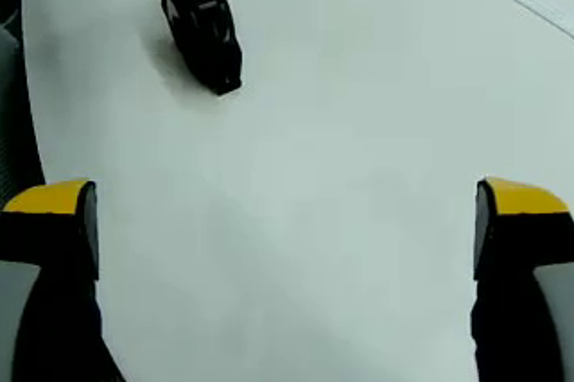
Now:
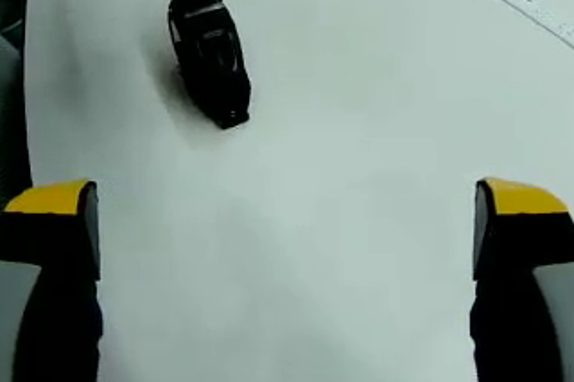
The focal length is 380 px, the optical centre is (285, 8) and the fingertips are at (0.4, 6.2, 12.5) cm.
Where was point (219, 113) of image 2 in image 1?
[214, 80]
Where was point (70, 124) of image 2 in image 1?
[74, 105]
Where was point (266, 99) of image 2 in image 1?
[255, 84]
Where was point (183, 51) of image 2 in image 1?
[179, 25]
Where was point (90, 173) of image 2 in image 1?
[89, 171]
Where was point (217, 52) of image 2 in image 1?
[212, 23]
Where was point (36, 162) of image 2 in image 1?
[43, 149]
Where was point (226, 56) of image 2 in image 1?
[220, 26]
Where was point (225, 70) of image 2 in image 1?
[219, 41]
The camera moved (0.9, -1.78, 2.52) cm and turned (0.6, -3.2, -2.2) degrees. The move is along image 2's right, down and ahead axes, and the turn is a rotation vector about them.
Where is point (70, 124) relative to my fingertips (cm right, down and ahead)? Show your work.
In image 1: (74, 105)
Lens distortion: too large to triangulate
Estimated depth ≈ 28.2 cm
Right of the camera ≈ -18.7 cm
Down from the camera ≈ 10.1 cm
Offset = (right, down, depth) - fingertips = (-18.7, 10.1, 28.2) - (0.4, 6.2, 12.5) = (-19.1, 3.9, 15.7) cm
Would the fingertips close on that exact spot? no
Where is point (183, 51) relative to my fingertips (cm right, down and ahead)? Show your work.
In image 1: (179, 25)
Lens distortion: small
With the camera's turn undone = (179, 25) rotated by (-0.6, 3.2, 2.2) degrees = (201, 25)
Shift in y = 25 - 51 = -26 px
Pixels from centre = 25 - 8 = 17 px
Depth = (focal length × move down - pixels from centre × move ahead) / shift = (380 × (-1.78) - 17 × 2.52) / (-26) = (-676.4 - 42.84) / (-26) = -719.24 / (-26) = 27.7 cm
Right of the camera ≈ -7.6 cm
Down from the camera ≈ 3.2 cm
Offset = (right, down, depth) - fingertips = (-7.6, 3.2, 27.7) - (0.4, 6.2, 12.5) = (-8.0, -3.0, 15.2) cm
Would the fingertips close on that exact spot? no
